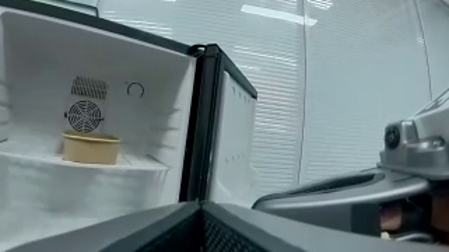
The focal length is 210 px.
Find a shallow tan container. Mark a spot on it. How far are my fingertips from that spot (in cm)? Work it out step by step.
Where the fingertips would meet: pixel (210, 198), depth ≈ 11.0 cm
Shallow tan container: pixel (90, 149), depth ≈ 35.7 cm
Ahead = object depth - fingertip depth = 35.7 - 11.0 = 24.7 cm
Right of the fingertips ≈ -20.1 cm
Down from the fingertips ≈ 3.3 cm
Total distance = √(ahead² + right² + down²) = √(24.7² + (-20.1)² + 3.3²) = 32.0 cm
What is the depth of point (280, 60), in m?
0.988
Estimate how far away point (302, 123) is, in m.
0.950
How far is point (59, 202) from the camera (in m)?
0.451
